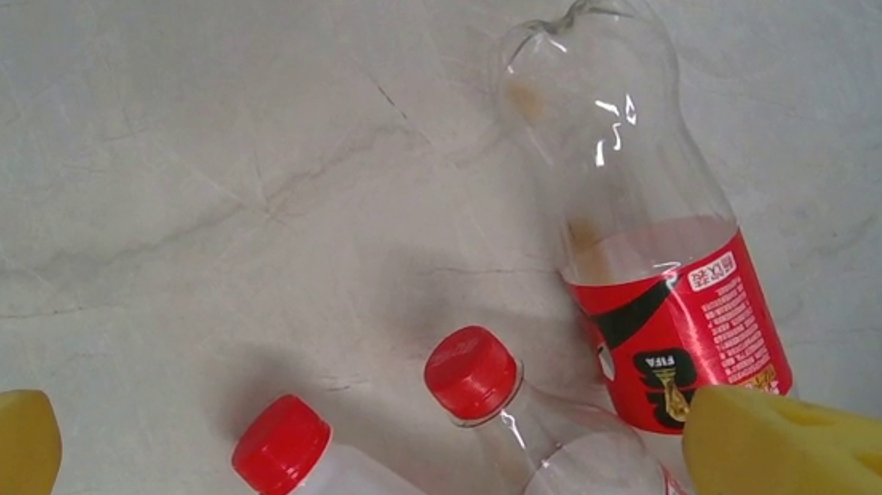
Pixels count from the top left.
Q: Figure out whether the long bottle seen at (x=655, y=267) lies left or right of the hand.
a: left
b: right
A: b
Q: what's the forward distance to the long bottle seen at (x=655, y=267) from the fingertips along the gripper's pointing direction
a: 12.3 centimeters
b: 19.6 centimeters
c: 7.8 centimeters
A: a
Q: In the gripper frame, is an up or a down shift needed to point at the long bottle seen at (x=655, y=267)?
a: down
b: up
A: a
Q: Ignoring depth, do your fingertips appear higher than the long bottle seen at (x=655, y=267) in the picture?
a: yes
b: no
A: b
